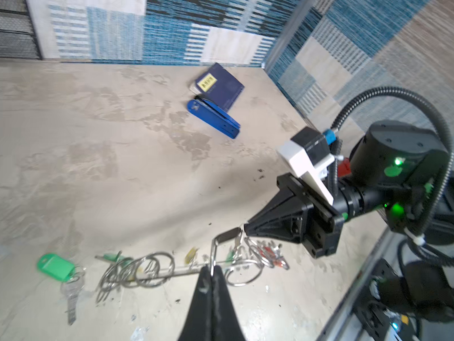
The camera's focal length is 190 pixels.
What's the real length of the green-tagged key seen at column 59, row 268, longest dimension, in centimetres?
4.8 cm
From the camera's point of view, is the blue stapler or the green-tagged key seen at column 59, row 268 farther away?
the blue stapler
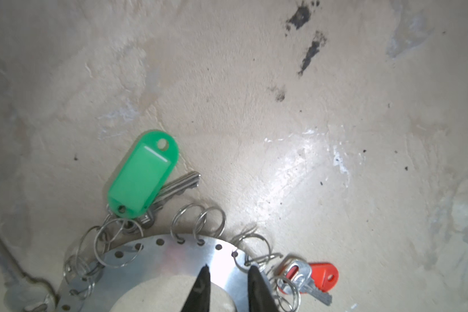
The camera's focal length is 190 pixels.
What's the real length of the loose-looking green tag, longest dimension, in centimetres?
5.1 cm
